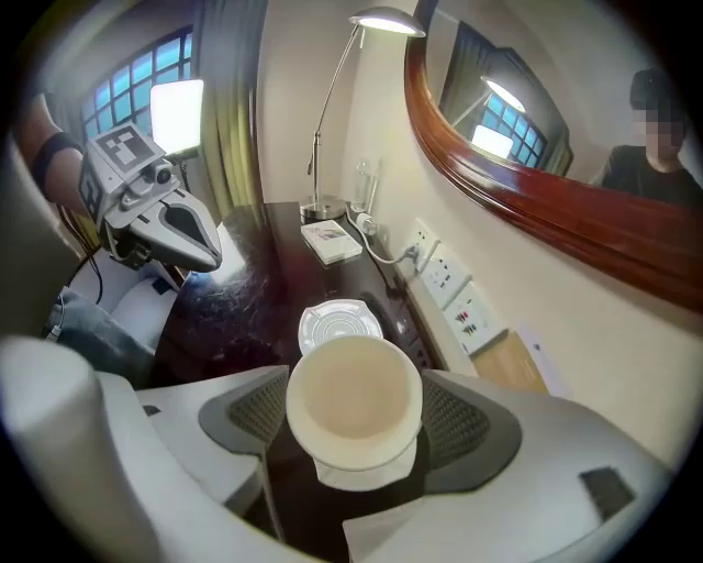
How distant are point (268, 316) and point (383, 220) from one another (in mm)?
436

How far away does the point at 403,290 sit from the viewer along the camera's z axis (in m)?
0.388

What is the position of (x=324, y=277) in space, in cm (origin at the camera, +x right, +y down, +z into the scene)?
(-6.7, -1.6, 37.9)

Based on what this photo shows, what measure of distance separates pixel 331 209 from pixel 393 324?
0.465m

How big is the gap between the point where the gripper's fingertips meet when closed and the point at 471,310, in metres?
0.221

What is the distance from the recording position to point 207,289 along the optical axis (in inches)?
11.96

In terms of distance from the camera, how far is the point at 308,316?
29.0 centimetres

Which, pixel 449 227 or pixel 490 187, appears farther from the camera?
pixel 449 227

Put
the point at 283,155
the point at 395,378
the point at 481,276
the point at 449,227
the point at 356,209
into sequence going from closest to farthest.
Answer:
1. the point at 395,378
2. the point at 481,276
3. the point at 449,227
4. the point at 356,209
5. the point at 283,155

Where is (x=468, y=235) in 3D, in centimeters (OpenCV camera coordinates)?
(18.2, -7.7, 22.5)

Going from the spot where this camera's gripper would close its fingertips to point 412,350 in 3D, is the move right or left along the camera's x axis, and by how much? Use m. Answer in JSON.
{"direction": "right", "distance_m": 0.117}

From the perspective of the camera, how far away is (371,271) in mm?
418

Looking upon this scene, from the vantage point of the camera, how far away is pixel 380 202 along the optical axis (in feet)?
1.730

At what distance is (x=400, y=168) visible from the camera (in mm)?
390

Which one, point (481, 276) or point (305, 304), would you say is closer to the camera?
point (481, 276)

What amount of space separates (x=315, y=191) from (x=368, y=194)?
0.680 feet

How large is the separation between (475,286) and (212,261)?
1.127ft

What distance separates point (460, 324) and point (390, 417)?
213 millimetres

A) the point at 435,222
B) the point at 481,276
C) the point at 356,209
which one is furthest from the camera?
the point at 356,209

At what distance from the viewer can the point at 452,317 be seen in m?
0.261

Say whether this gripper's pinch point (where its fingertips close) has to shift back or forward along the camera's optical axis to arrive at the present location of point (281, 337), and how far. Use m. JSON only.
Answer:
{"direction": "forward", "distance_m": 0.161}

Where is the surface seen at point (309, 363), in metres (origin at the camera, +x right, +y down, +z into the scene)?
(-0.030, 0.054, 0.105)

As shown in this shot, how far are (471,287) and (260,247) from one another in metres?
0.494

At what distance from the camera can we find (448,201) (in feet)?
0.836

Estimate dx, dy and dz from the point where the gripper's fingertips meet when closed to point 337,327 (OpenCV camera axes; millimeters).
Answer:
(-21, 22, 180)

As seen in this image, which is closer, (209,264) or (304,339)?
(209,264)

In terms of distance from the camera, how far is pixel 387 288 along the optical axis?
15.16 inches
